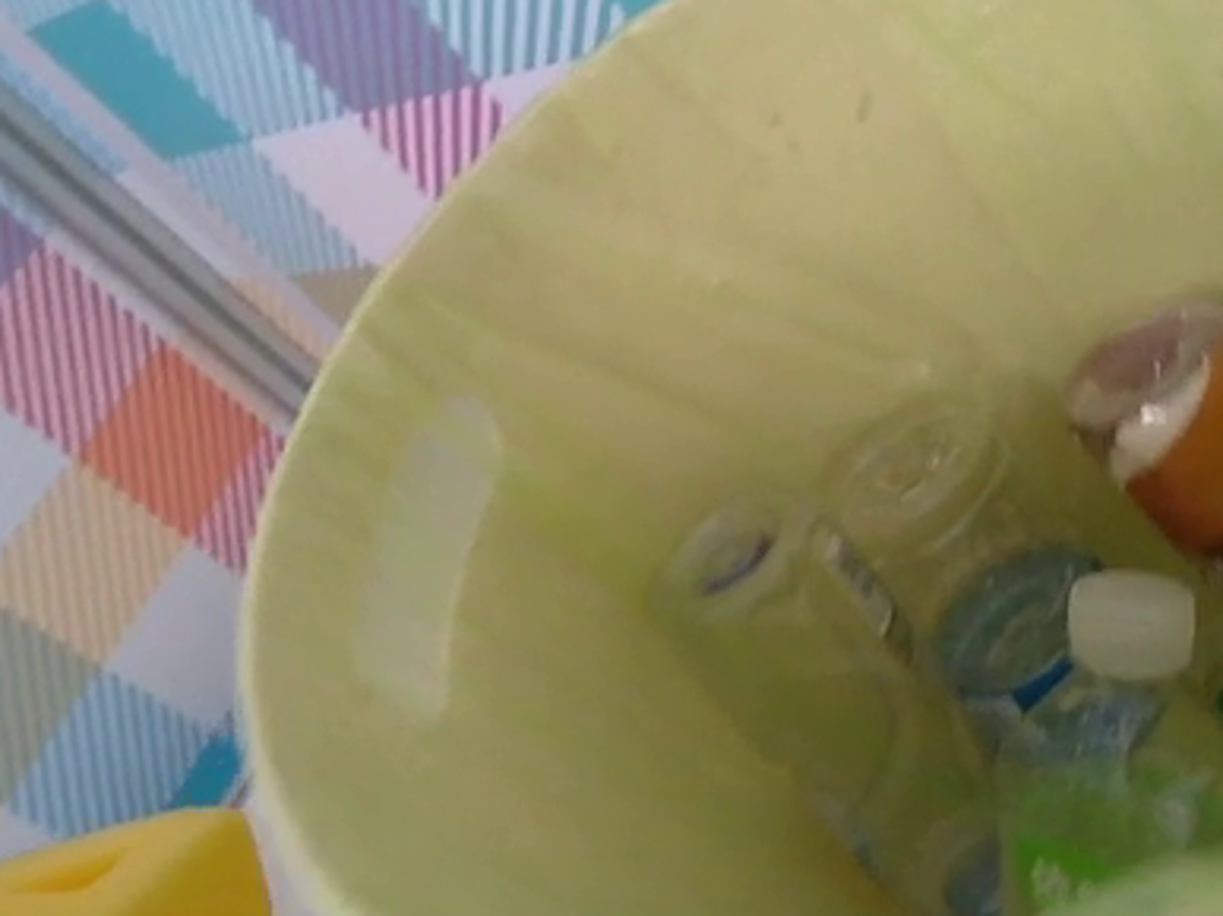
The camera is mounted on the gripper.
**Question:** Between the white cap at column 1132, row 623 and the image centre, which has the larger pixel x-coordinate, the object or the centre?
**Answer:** the object

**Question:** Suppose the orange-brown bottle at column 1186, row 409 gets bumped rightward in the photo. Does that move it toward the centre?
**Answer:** no

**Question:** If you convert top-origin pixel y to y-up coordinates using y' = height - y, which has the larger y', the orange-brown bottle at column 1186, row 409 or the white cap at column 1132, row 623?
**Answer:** the orange-brown bottle

